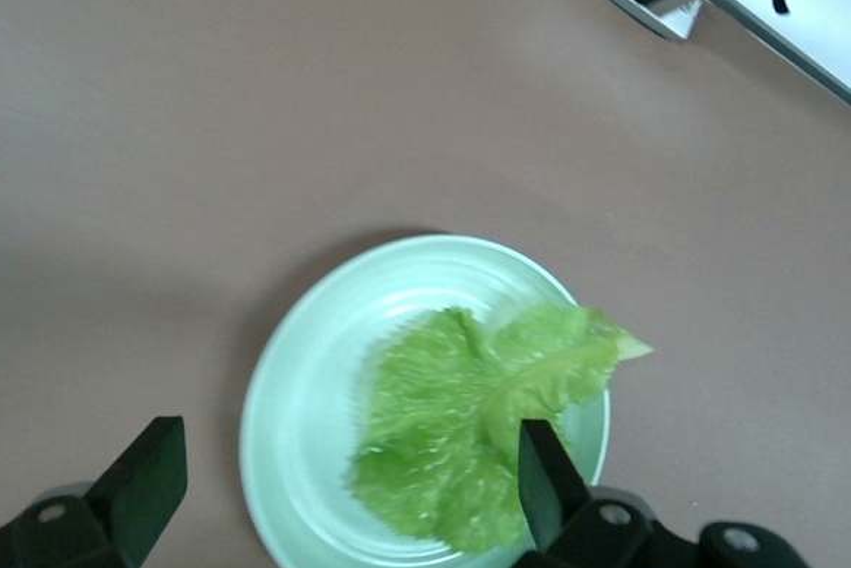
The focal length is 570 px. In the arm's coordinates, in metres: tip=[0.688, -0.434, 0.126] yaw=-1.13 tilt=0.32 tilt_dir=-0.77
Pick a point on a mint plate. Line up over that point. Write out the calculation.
Mint plate: pixel (304, 406)
Going straight down, the gripper lands at: (297, 371)
Offset right in the picture ~ 0.004 m
Offset up in the picture ~ -0.019 m
Picture right, in the arm's axes = (cos(yaw), sin(yaw)) = (cos(-1.13), sin(-1.13)) = (0.427, -0.904)
Picture up, in the arm's axes = (-sin(yaw), cos(yaw)) = (0.904, 0.427)
Move = offset right * picture right + offset up * picture up = 0.004 * (0.427, -0.904) + (-0.019) * (0.904, 0.427) = (-0.015, -0.012) m
New position = tip + move = (0.688, -0.434) + (-0.015, -0.012) = (0.673, -0.446) m
Length of the move = sqrt((-0.015)**2 + (-0.012)**2) = 0.019 m
Lined up before moving (within 0.02 m)? 0.019 < 0.02, so yes
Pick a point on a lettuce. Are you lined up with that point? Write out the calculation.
Lettuce: pixel (478, 413)
Going straight down, the gripper lands at: (297, 371)
Offset right in the picture ~ 0.096 m
Offset up in the picture ~ -0.030 m
Picture right, in the arm's axes = (cos(yaw), sin(yaw)) = (cos(-1.13), sin(-1.13)) = (0.427, -0.904)
Picture up, in the arm's axes = (-sin(yaw), cos(yaw)) = (0.904, 0.427)
Move = offset right * picture right + offset up * picture up = 0.096 * (0.427, -0.904) + (-0.030) * (0.904, 0.427) = (0.014, -0.100) m
New position = tip + move = (0.688, -0.434) + (0.014, -0.100) = (0.702, -0.534) m
Length of the move = sqrt(0.014**2 + (-0.100)**2) = 0.101 m
Lined up (within 0.02 m)? 0.101 >= 0.02, so no
